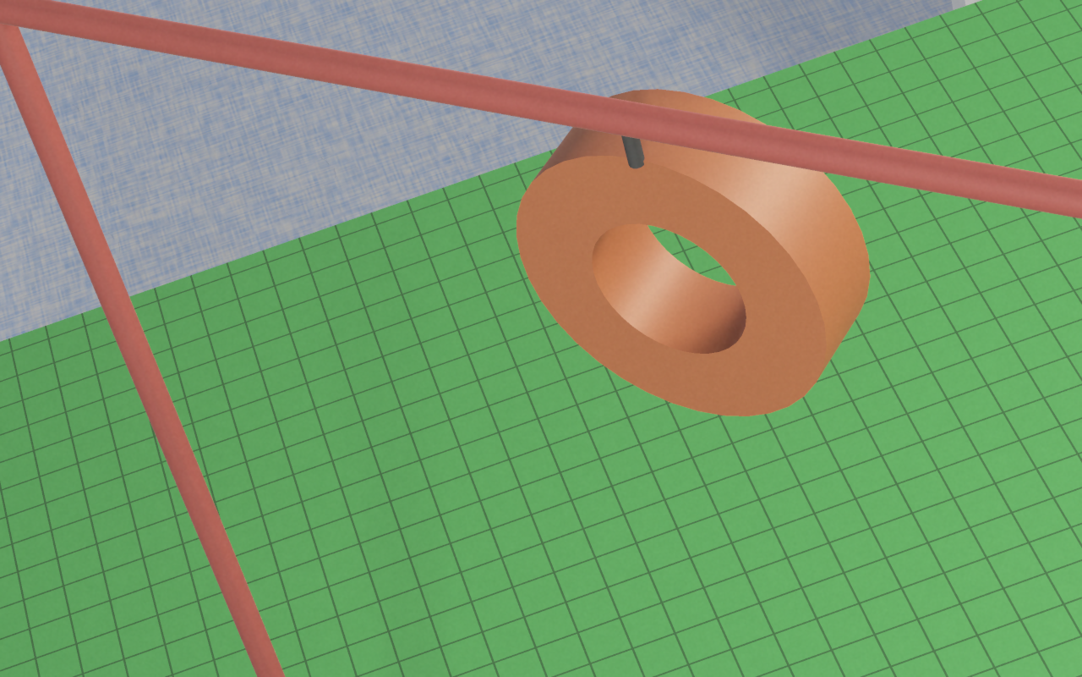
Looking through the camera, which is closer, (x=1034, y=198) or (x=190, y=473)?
(x=1034, y=198)

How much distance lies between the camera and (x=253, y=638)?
2.424 feet

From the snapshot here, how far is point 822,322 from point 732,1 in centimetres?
215.4

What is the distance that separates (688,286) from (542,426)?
1.739ft

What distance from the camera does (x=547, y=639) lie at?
1.050m

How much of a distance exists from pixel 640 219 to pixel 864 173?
56mm

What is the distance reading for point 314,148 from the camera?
2.667 m

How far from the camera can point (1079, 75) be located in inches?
47.33

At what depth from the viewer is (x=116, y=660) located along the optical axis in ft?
3.561

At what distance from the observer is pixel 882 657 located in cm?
101.3

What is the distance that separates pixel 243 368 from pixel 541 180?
0.622 m

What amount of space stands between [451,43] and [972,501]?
5.651 ft

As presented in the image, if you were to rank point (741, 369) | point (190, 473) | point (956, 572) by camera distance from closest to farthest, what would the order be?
1. point (741, 369)
2. point (190, 473)
3. point (956, 572)

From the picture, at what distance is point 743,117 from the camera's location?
0.560 meters

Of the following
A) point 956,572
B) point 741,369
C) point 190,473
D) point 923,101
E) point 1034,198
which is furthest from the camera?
point 923,101

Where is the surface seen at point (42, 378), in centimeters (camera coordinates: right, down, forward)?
(-19.2, 1.6, 120.3)

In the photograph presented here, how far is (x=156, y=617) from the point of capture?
1.096 m

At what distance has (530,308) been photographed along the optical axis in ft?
3.846

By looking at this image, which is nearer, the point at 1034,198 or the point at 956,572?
the point at 1034,198

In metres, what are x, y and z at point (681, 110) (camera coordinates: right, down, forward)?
(0.024, -0.040, 0.542)

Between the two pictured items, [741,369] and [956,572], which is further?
[956,572]

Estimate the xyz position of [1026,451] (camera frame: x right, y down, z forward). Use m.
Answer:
(0.166, 0.039, 1.066)

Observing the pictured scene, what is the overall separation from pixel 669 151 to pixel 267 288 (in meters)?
0.671
